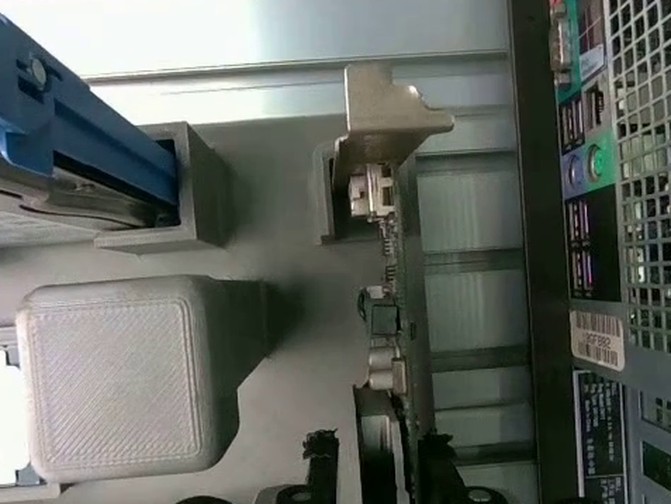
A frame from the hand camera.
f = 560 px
The estimated depth of the gpu at [394, 320] from the camera is 15 cm.
The actual distance between the gpu at [394, 320] and pixel [72, 314] is close to 9 cm.
In the comparison between pixel [307, 355] and pixel [629, 273], the closer to the camera is pixel [629, 273].
The z-distance from the camera to pixel [381, 372] is 15 cm.
Going straight from pixel [629, 273] to pixel [218, 501] covers 13 cm.
Pixel [117, 306] and pixel [381, 372] sit about 9 cm from each other.
From the viewpoint of this photo, pixel [218, 501] is 10 cm away.
